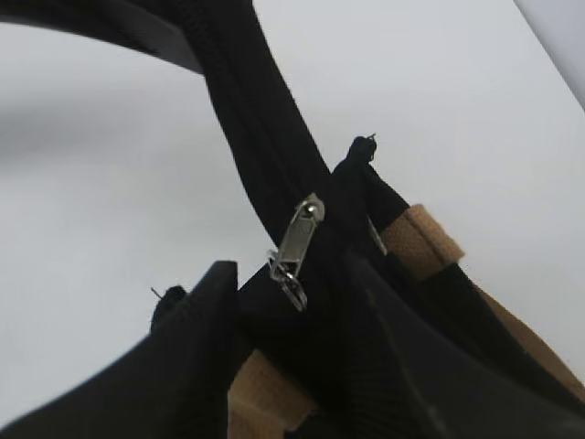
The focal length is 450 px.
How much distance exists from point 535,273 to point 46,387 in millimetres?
360

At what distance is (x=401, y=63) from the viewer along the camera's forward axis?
0.43 metres

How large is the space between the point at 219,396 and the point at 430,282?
4.53 inches

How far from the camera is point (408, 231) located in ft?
0.62

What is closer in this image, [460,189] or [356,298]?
[356,298]

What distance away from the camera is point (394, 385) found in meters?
0.07

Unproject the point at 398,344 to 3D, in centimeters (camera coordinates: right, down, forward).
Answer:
(1.8, 2.5, 7.9)

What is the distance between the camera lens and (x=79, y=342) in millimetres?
307

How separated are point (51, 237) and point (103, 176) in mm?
59

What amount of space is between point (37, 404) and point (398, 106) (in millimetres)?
359

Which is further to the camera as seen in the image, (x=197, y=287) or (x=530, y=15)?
(x=530, y=15)

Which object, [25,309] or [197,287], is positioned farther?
[25,309]

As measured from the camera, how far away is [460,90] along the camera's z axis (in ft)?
1.38

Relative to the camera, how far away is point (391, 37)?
439 mm

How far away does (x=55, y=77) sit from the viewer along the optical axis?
39.3cm

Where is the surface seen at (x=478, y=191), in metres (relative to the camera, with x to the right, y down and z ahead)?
(0.154, -0.009, 0.378)

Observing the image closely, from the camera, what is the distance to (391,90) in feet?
1.36

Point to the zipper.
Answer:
(299, 245)
